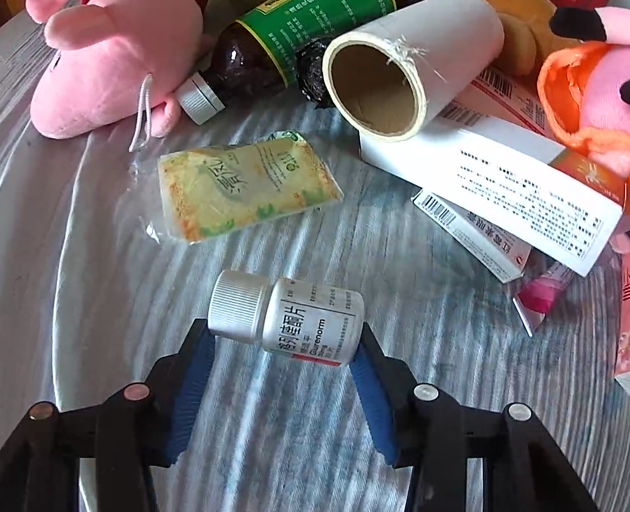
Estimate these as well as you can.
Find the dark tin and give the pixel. dark tin not found
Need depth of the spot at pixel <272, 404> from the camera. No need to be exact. roughly 13cm
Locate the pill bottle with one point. <298, 323>
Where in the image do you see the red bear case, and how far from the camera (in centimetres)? not in frame
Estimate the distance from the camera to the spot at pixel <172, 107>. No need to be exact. roughly 15cm
